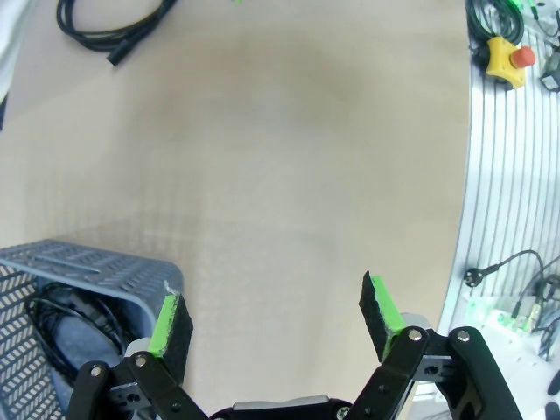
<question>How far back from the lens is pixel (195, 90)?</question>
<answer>Close to 30.8 cm.</answer>
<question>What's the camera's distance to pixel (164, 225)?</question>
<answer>Depth: 32.2 cm.</answer>
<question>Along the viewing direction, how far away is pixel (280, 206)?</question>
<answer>About 32.8 cm.</answer>
